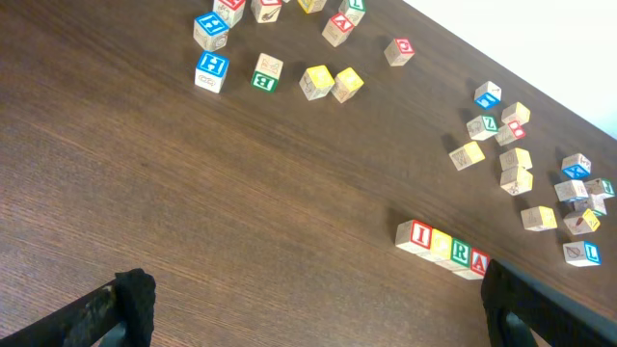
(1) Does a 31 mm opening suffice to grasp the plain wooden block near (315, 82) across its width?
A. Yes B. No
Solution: B.
